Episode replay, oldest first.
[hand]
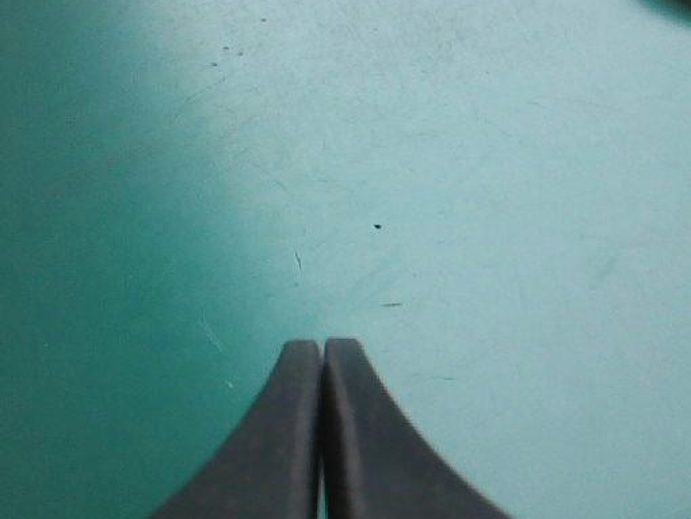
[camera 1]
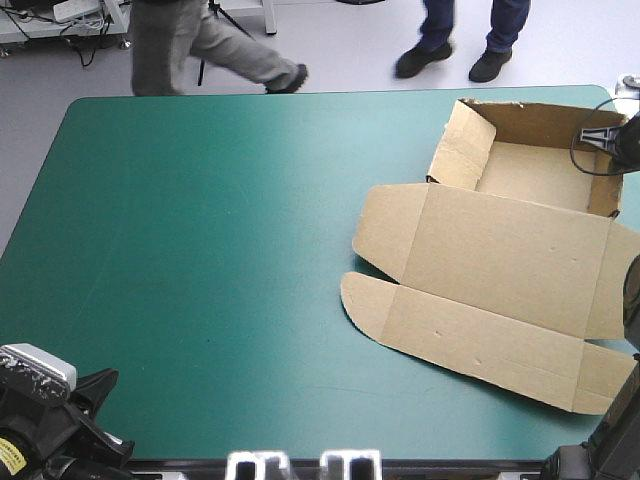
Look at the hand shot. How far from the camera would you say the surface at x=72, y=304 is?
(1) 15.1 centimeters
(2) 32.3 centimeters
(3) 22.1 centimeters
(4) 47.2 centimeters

2

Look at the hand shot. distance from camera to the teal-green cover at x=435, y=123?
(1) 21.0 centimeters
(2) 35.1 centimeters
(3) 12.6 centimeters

2

